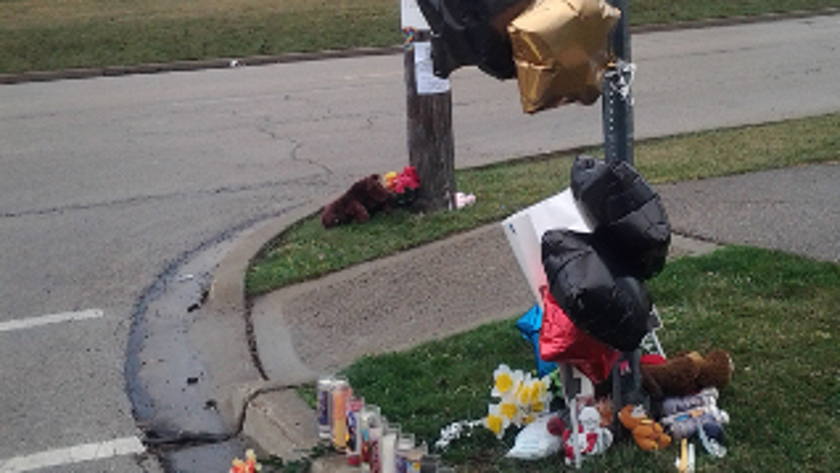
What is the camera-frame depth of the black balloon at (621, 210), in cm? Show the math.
Edge pixels: (575, 159), (664, 265)
Real size across the view: about 41.2 cm
Size in pixels = sqrt((664 - 575)^2 + (265 - 159)^2) = 138 px
Focal length: about 1340 px
Depth = focal length * real size / size in pixels = 1340 * 41.2 / 138 = 400.1 cm
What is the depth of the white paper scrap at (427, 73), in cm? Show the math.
Edge pixels: (428, 40), (434, 95)
Real size across the view: about 34.8 cm
Size in pixels = sqrt((434 - 428)^2 + (95 - 40)^2) = 55 px
Depth = focal length * real size / size in pixels = 1340 * 34.8 / 55 = 847.9 cm
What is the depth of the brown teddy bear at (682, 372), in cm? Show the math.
Edge pixels: (641, 380), (733, 369)
Real size across the view: about 31.8 cm
Size in pixels = sqrt((733 - 641)^2 + (380 - 369)^2) = 93 px
Depth = focal length * real size / size in pixels = 1340 * 31.8 / 93 = 458.2 cm
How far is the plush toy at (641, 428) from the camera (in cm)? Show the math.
Edge pixels: (625, 406), (660, 450)
Real size across the view: about 18.2 cm
Size in pixels = sqrt((660 - 625)^2 + (450 - 406)^2) = 56 px
Depth = focal length * real size / size in pixels = 1340 * 18.2 / 56 = 435.5 cm
